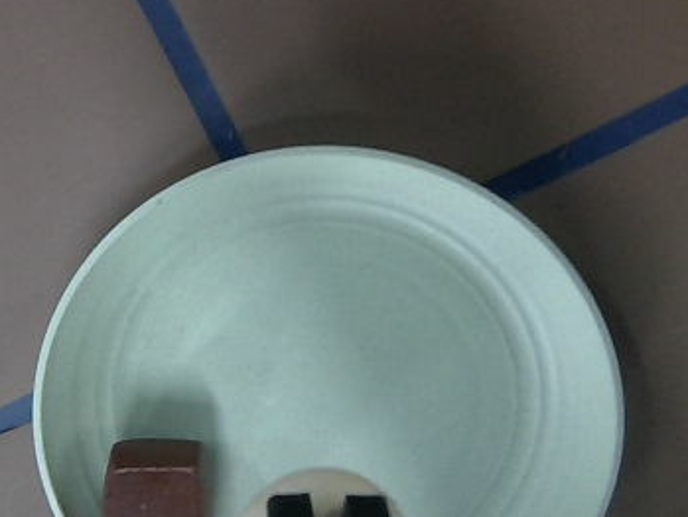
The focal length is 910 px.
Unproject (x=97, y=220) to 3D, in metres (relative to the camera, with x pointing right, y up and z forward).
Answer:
(-0.087, 0.014, 0.317)

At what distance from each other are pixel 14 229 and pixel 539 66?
0.190 metres

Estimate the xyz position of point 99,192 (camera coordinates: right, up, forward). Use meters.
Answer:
(-0.086, 0.023, 0.314)

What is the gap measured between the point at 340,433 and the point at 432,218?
89 millimetres

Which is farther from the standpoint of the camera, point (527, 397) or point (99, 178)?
point (527, 397)

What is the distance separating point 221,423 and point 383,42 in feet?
0.490

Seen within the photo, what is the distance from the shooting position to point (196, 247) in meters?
0.316

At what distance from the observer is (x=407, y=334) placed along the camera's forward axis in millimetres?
328

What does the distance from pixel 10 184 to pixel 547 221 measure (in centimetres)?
18.7

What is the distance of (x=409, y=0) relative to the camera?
29.8 cm

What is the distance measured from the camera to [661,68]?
0.306m

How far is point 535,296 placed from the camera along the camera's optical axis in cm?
31.7

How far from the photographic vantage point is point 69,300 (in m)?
0.298

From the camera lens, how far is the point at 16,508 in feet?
1.150

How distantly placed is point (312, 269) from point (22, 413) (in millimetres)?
124

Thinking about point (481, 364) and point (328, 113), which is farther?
point (481, 364)

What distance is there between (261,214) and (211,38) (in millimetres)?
62

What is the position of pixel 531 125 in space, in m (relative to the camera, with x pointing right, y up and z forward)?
(0.062, 0.045, 0.310)

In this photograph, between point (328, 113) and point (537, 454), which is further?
point (537, 454)

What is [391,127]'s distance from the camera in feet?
1.015

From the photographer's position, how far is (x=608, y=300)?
0.329 meters
